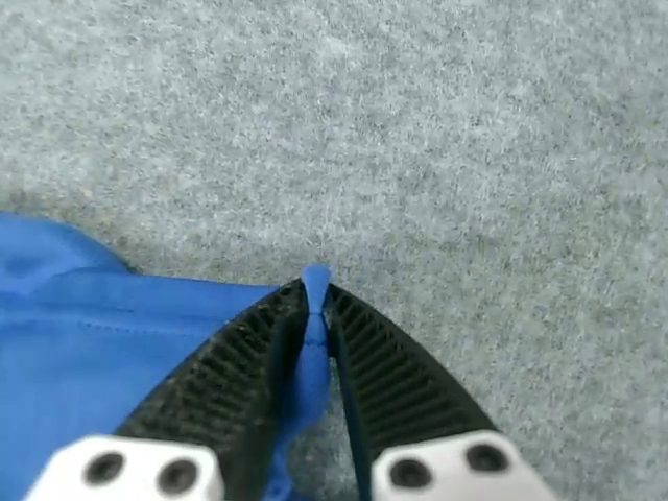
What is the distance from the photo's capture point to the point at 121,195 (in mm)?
167

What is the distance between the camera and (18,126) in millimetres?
166

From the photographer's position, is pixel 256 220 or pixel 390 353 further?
pixel 256 220

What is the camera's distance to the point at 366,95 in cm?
17.5

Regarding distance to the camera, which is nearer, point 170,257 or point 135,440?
point 135,440

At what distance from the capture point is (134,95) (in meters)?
0.169

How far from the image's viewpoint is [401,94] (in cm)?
17.6

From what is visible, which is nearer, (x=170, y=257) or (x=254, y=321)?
(x=254, y=321)

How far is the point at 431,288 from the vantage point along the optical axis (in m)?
0.173

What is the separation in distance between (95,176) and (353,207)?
91 millimetres

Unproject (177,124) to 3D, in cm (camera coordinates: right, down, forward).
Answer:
(-5.4, -4.2, 17.0)

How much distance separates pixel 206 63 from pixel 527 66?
0.392 ft

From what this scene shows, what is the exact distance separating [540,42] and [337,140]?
0.086m

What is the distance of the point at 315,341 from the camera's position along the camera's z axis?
0.132 meters

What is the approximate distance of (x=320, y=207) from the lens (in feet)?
0.563

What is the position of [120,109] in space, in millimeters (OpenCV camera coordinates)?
(-74, -48, 169)

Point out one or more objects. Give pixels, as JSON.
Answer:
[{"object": "blue shirt", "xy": [95, 334]}]

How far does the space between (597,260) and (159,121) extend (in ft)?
0.556
